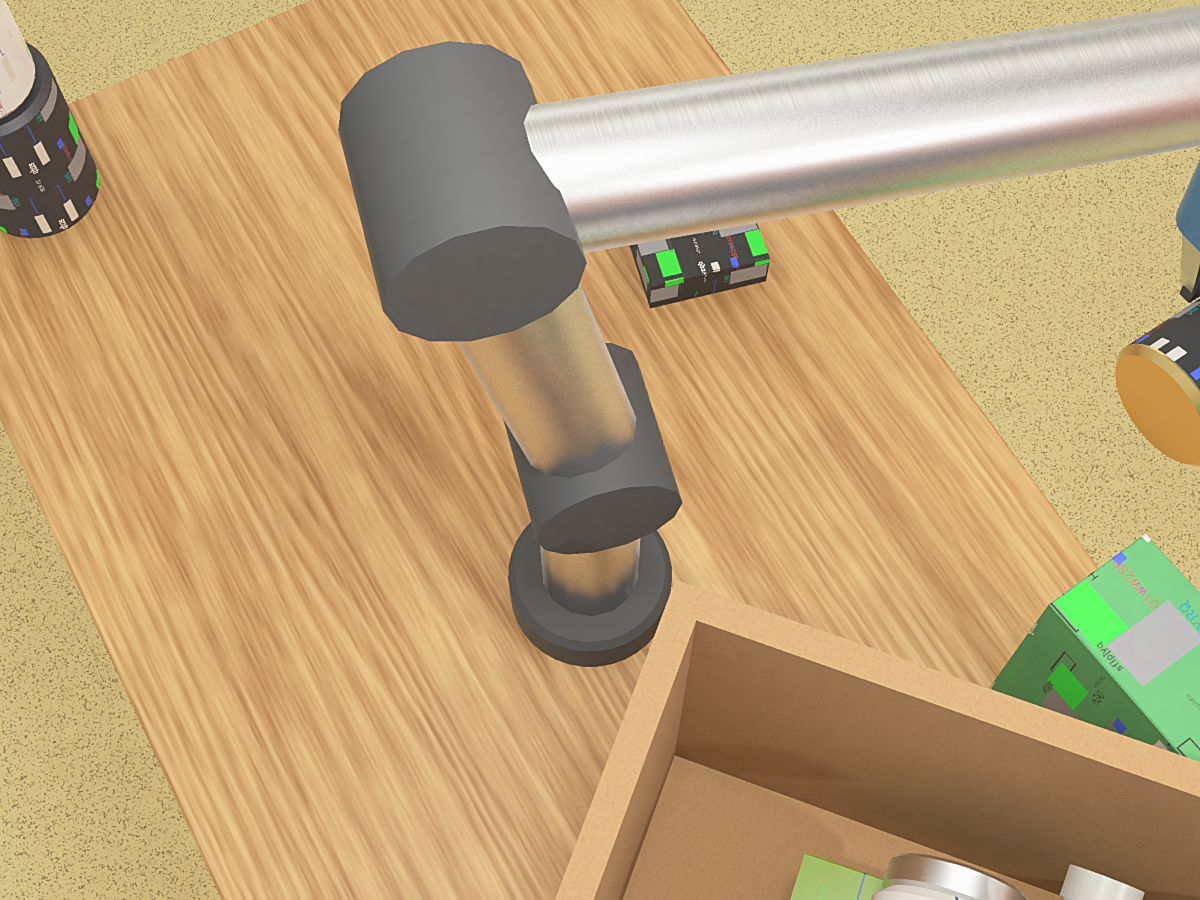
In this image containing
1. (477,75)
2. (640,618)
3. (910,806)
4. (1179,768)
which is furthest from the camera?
(640,618)

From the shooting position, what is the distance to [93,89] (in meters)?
1.870

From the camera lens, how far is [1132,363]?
869 mm

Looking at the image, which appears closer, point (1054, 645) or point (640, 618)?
point (1054, 645)

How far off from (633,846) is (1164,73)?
0.425 meters

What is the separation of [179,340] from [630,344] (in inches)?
10.68

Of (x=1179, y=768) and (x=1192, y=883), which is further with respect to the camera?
(x=1192, y=883)

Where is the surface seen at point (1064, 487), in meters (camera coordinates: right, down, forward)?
(0.462, 0.037, 1.665)

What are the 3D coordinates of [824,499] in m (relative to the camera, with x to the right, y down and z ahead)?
(0.129, 0.028, 0.963)

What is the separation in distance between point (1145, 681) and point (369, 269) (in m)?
0.525

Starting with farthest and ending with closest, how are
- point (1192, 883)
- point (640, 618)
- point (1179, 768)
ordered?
point (640, 618)
point (1192, 883)
point (1179, 768)

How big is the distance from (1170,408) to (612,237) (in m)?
0.419

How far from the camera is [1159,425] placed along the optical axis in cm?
87.9

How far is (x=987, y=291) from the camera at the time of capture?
1.761m

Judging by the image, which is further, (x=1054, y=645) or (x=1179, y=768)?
(x=1054, y=645)

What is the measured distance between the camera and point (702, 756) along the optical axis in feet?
2.882

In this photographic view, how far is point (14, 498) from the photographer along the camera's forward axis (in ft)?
5.441

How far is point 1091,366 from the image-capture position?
1.723 m

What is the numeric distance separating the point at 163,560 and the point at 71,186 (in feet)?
0.795

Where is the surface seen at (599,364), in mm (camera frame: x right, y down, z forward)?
(0, -34, 664)

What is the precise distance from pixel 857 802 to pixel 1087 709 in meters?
0.132

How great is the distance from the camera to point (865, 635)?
3.045 ft

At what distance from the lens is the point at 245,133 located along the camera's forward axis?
42.17 inches
